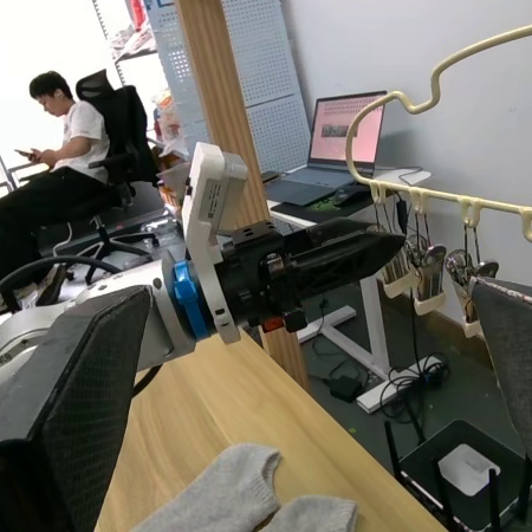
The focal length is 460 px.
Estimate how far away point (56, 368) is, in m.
0.07
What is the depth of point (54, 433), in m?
0.06
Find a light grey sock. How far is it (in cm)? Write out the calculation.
Position in the image: (312, 513)
Edge pixels: (277, 513), (356, 513)
Size in pixels = 356 − 277 = 79 px
Real size ≈ 6.3 cm
Depth = focal length × real size ÷ size in pixels = 460 × 6.3 ÷ 79 = 36.7 cm
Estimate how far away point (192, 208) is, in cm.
25.7
